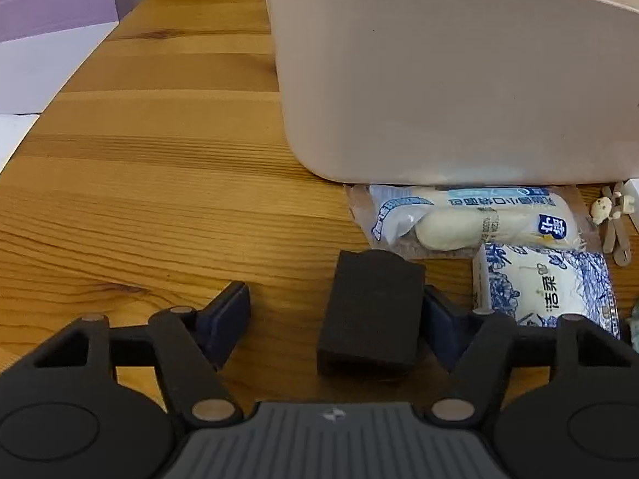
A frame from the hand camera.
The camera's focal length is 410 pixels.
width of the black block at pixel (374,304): 0.031m
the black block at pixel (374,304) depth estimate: 0.131m
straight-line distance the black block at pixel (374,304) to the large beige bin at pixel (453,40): 0.092m
